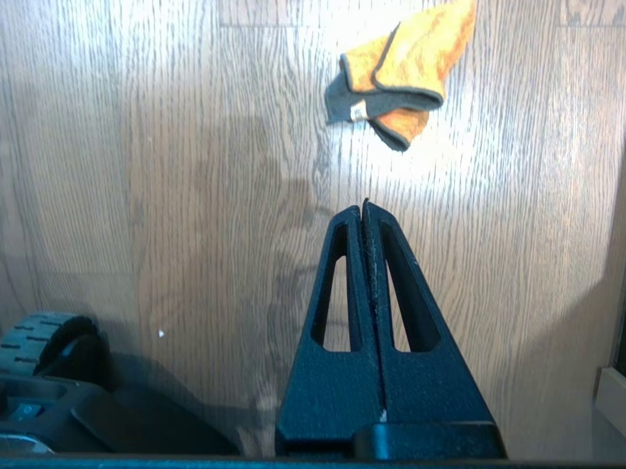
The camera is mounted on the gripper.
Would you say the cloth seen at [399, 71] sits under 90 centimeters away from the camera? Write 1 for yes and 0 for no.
1
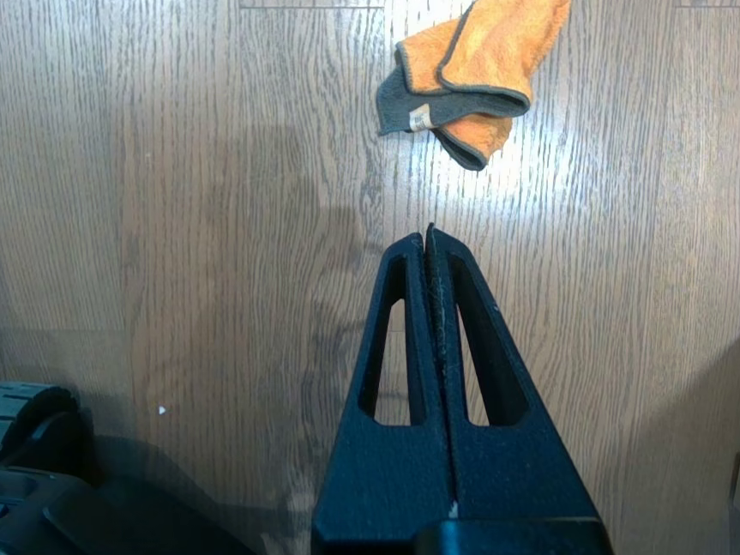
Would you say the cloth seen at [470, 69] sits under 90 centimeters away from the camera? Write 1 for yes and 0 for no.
1
